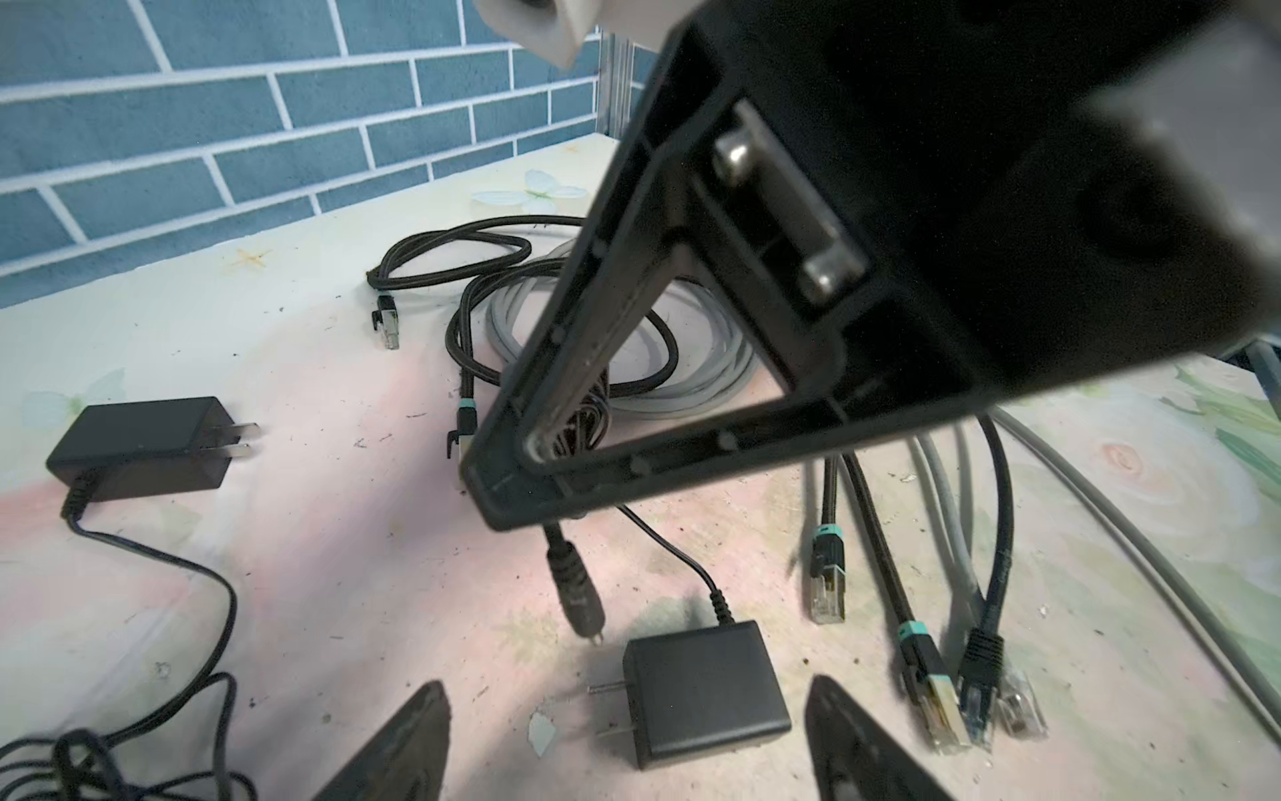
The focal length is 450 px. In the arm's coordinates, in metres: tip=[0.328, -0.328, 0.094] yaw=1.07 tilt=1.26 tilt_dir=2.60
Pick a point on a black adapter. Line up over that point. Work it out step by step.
Black adapter: at (705, 692)
Spot straight below the gripper: (594, 784)
Offset right in the image ≈ 0.035 m
Offset up in the image ≈ 0.019 m
Image right, in the arm's axes = (cos(yaw), sin(yaw)) = (cos(1.07), sin(1.07)) = (0.480, 0.877)
Image up, in the arm's axes = (-sin(yaw), cos(yaw)) = (-0.877, 0.480)
Move = offset right × image right + offset up × image up = 0.035 × (0.480, 0.877) + 0.019 × (-0.877, 0.480) = (0.000, 0.040) m
Target = tip + move = (0.328, -0.328) + (0.000, 0.040) = (0.328, -0.288) m
Length of the move = √(0.000² + 0.040²) = 0.040 m
Lined up before moving (within 0.02 m)? 0.040 ≥ 0.02, so no
